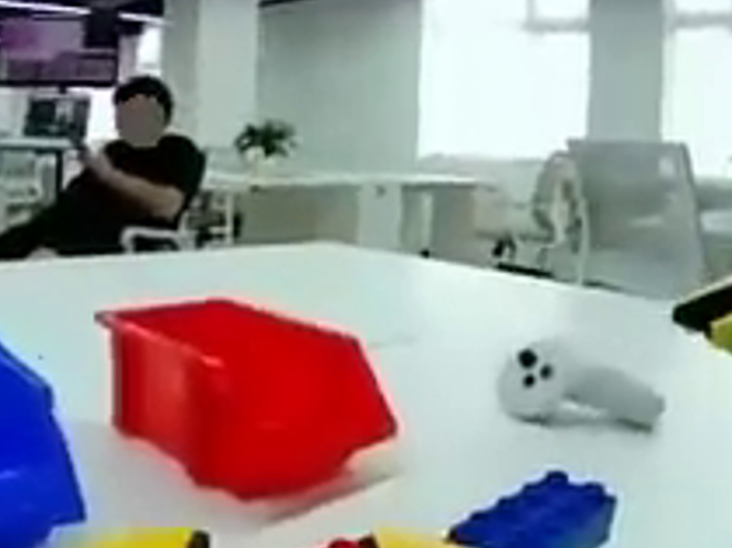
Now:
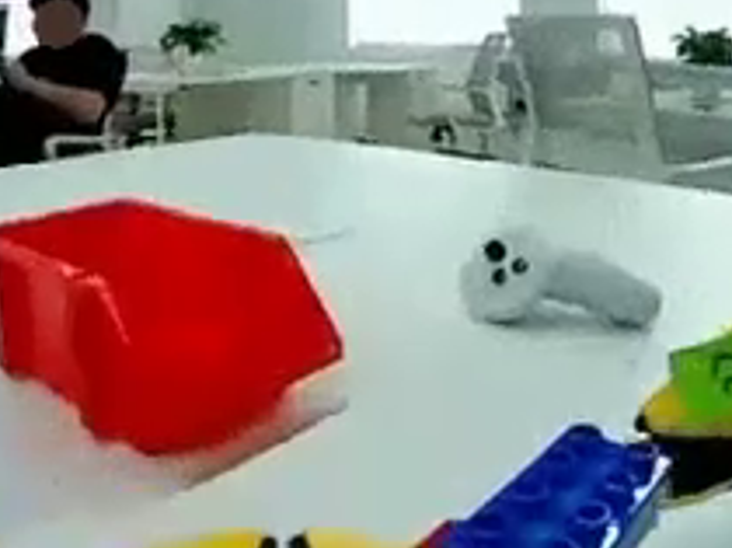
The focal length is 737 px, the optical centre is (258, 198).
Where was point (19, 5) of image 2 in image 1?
[102, 97]
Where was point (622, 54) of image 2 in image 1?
[674, 178]
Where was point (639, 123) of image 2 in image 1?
[687, 246]
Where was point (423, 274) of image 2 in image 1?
[467, 375]
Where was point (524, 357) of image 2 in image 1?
[547, 447]
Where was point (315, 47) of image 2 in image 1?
[385, 156]
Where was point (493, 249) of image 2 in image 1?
[525, 357]
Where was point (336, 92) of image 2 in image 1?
[402, 203]
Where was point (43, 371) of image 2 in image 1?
[152, 430]
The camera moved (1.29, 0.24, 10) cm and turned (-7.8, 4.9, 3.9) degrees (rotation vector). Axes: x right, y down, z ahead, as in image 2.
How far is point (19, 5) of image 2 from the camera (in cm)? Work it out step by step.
Same point in image 1: (102, 97)
Lens distortion: too large to triangulate
Estimated depth ≈ 319.0 cm
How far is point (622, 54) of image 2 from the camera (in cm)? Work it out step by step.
Same point in image 1: (674, 178)
Lens distortion: too large to triangulate
Estimated depth ≈ 146.1 cm
